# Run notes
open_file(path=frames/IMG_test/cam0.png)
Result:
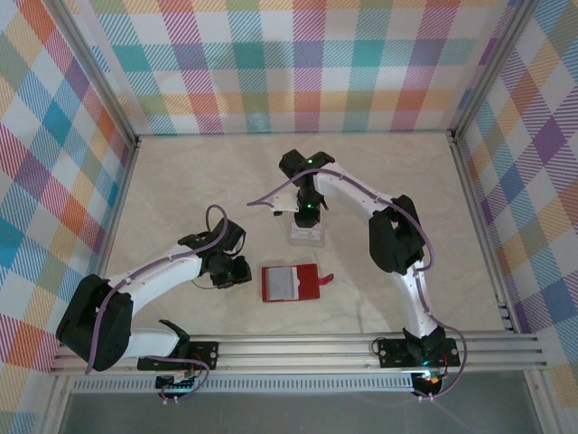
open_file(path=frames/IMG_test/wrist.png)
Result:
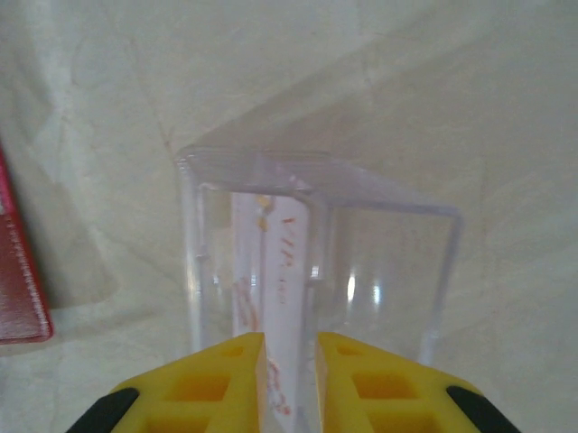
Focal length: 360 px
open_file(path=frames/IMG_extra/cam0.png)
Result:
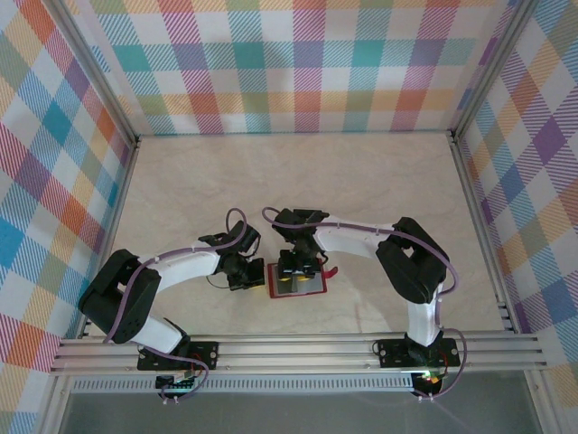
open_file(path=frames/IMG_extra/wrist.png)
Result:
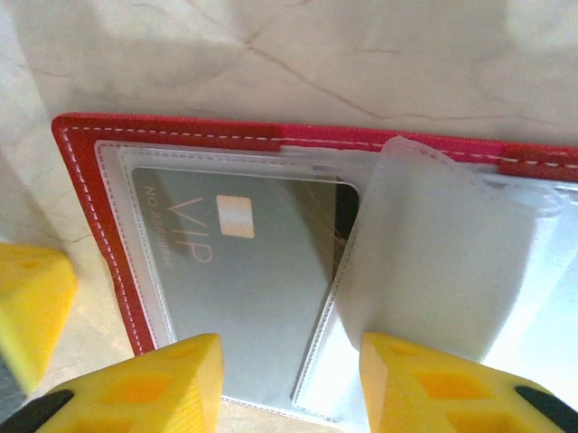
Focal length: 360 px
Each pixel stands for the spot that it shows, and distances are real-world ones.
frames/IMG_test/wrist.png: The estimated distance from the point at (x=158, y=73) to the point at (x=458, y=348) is 18cm.
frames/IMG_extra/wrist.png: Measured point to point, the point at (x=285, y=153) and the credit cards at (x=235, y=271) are 4cm apart.
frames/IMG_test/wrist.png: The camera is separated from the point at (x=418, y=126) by 14cm.
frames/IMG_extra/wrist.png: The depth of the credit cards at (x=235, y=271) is 10cm.
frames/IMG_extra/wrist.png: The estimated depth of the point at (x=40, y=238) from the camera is 12cm.
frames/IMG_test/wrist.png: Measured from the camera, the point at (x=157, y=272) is 16cm away.
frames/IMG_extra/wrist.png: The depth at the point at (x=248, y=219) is 9cm.
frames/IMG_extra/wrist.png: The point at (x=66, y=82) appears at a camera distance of 9cm.
